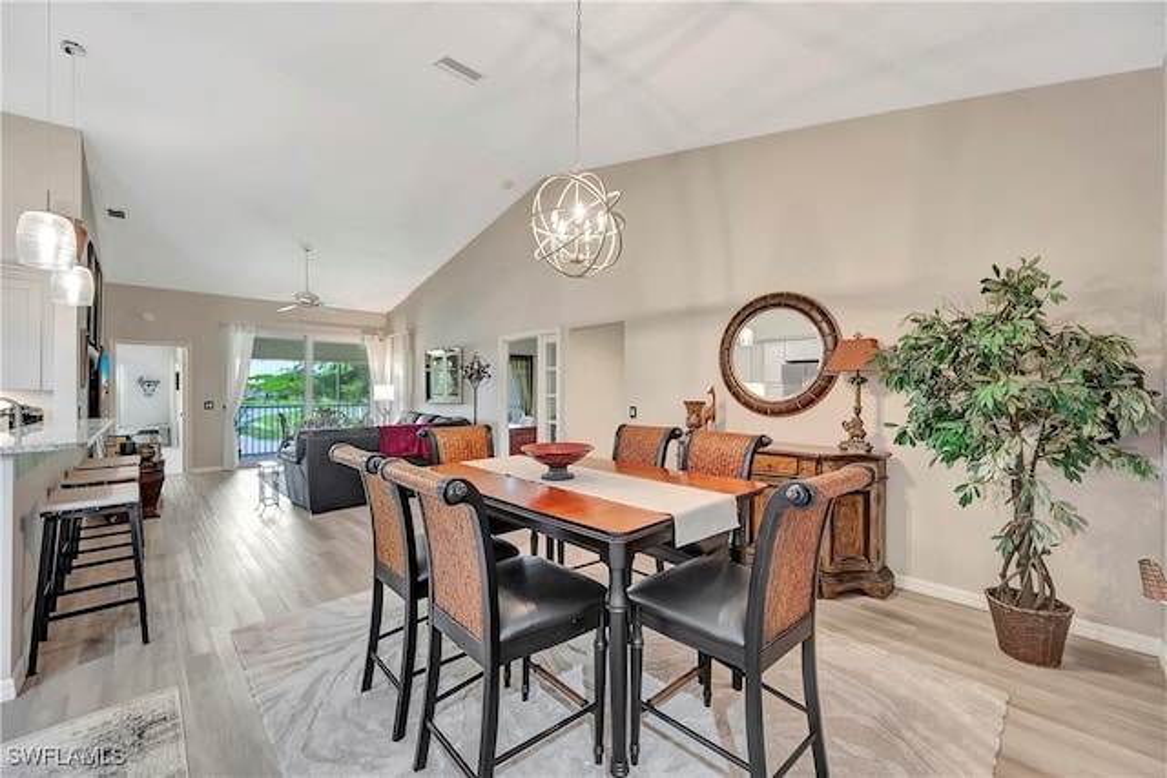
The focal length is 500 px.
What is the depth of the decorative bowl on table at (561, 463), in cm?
235.7
